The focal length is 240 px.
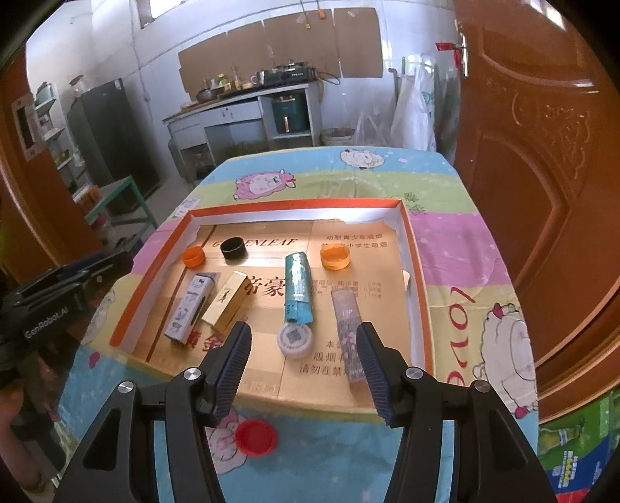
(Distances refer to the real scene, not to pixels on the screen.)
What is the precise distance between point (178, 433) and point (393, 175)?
1.410 feet

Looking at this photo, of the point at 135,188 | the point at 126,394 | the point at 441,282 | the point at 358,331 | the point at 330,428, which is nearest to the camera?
the point at 126,394

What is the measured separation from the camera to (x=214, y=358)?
8.6 cm

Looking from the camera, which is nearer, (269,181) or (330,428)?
(330,428)

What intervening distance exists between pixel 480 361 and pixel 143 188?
3007mm

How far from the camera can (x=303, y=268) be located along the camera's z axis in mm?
227

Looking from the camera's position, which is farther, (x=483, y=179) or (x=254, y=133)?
(x=254, y=133)

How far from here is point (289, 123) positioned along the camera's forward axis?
58.21 inches

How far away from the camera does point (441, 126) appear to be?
3.707 ft

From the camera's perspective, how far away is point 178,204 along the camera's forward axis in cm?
187.9

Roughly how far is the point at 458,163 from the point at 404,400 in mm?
1025

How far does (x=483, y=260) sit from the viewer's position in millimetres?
225

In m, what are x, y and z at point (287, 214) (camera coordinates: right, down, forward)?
(-0.024, -0.065, 0.305)

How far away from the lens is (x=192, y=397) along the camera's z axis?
6.4cm

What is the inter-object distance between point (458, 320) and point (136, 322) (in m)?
0.339

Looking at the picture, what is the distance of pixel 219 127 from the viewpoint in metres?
1.626

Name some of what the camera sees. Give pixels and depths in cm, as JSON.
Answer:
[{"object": "black cap", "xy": [233, 247], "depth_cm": 28.0}, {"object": "cartoon-sheep tablecloth", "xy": [267, 183], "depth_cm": 41.3}, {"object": "orange cap", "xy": [194, 258], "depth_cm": 26.9}, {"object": "table", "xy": [456, 240], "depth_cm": 25.4}, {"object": "teal box", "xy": [297, 286], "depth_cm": 20.9}, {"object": "gold box", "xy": [228, 296], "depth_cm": 21.7}]

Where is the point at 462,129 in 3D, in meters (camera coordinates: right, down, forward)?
(0.606, -0.524, 0.664)
